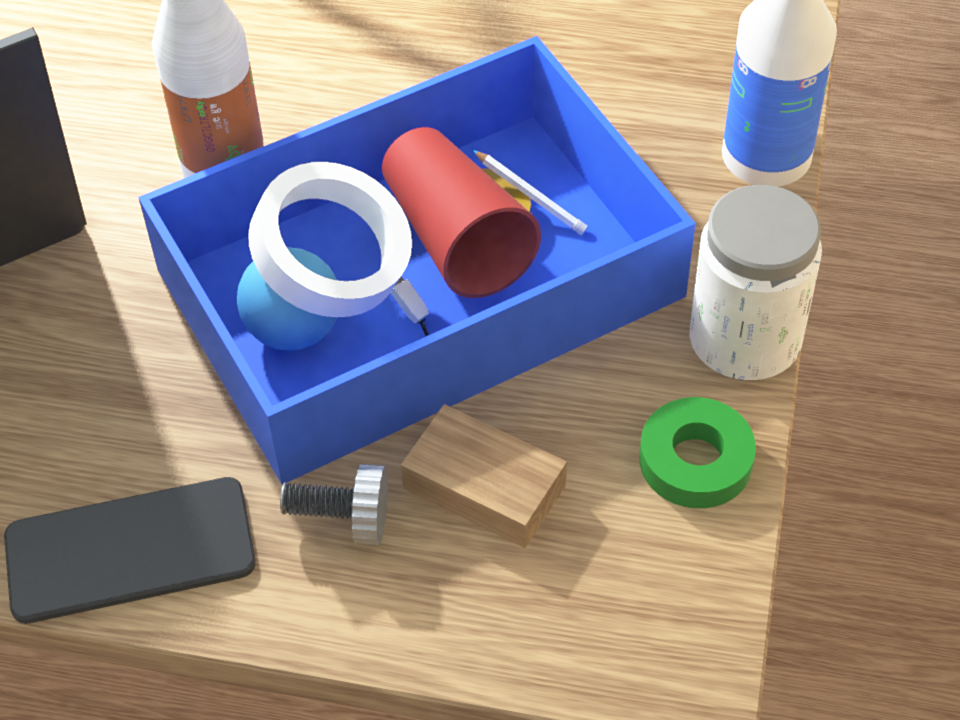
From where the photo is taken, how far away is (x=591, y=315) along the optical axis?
1110mm

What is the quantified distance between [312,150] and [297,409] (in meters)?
0.220

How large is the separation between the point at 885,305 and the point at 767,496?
3.599 ft

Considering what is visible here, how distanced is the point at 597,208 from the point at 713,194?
83 millimetres

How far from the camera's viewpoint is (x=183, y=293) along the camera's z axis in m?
1.111

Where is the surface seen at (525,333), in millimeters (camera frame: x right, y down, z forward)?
(29, -17, 1086)

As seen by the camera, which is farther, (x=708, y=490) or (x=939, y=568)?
(x=939, y=568)

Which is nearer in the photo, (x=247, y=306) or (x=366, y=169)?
(x=247, y=306)

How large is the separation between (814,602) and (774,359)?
83.0 cm

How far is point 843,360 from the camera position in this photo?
80.71 inches

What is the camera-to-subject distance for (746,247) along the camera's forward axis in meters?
1.027

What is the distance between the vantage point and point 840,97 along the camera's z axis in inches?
90.98

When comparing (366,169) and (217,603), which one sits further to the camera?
(366,169)

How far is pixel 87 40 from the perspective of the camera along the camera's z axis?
1.314 metres

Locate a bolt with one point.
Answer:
(345, 502)

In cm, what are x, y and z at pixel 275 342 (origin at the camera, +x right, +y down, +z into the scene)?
(-13.1, -1.1, 109.7)

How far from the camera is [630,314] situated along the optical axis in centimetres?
113.4

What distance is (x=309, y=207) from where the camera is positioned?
1200 mm
